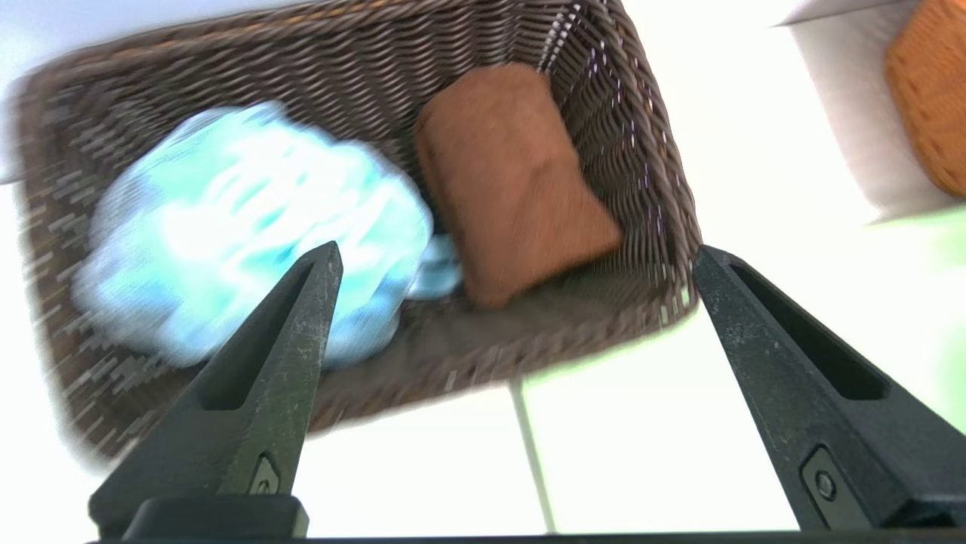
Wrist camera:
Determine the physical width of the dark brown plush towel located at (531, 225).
approximately 9 cm
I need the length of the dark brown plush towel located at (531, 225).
approximately 13 cm
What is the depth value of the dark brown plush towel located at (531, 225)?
approximately 28 cm
